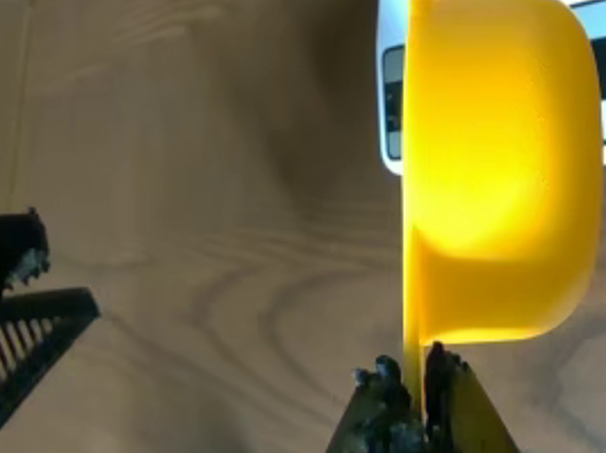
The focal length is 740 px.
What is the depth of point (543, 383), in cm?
30.4
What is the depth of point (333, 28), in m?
0.44
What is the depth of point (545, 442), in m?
0.30
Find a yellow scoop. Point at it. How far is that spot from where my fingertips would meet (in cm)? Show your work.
Where the fingertips would meet: at (394, 433), depth ≈ 9.5 cm
Yellow scoop: at (502, 87), depth ≈ 10.1 cm
Ahead = object depth - fingertip depth = 10.1 - 9.5 = 0.6 cm
Right of the fingertips ≈ 1.5 cm
Down from the fingertips ≈ -4.5 cm
Total distance = √(ahead² + right² + down²) = √(0.6² + 1.5² + (-4.5)²) = 4.8 cm
